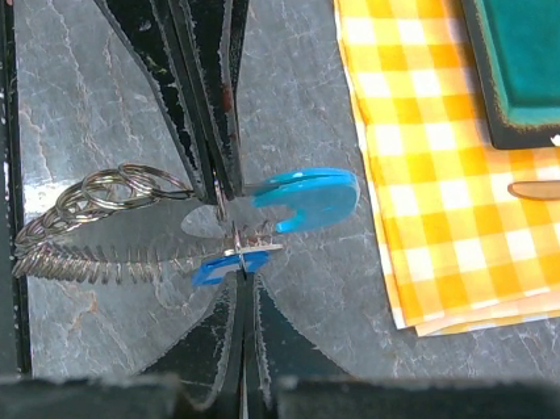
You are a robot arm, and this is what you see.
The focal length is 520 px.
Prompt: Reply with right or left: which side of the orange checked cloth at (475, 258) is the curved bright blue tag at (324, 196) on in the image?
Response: left

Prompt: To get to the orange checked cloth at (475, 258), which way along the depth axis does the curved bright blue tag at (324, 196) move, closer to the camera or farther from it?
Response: farther

